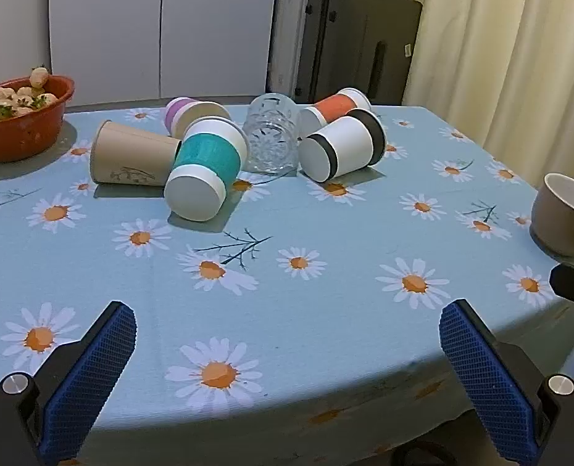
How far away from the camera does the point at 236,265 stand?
0.318m

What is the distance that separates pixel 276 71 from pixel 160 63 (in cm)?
53.8

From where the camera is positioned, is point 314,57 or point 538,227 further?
point 314,57

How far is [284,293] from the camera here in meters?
0.299

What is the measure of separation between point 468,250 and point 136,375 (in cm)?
32.9

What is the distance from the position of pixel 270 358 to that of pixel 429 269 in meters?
0.177

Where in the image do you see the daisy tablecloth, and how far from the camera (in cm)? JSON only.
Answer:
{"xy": [227, 299], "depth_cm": 28.8}

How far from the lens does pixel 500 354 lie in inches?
3.16

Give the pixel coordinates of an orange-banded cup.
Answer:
[338,108]

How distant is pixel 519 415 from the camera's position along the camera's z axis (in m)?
0.064

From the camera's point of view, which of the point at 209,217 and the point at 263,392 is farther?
the point at 209,217

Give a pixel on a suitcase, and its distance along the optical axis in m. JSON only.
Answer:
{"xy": [350, 46], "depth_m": 1.214}

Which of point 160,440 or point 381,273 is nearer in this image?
point 160,440

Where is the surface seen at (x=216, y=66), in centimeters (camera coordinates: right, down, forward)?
(-32.7, -75.8, 160.4)

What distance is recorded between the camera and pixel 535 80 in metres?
0.870

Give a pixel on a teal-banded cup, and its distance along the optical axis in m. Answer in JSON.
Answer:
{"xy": [205, 172], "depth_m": 0.328}

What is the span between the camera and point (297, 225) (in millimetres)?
371

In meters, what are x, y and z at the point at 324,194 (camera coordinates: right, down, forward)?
(0.042, -0.043, 0.421)

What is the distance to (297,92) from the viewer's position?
153.2cm

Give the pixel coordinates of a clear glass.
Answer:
[270, 135]

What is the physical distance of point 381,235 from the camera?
37.2 cm

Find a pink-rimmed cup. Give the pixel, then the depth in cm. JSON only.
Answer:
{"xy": [190, 114], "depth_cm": 40.5}

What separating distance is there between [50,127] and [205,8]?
1306mm
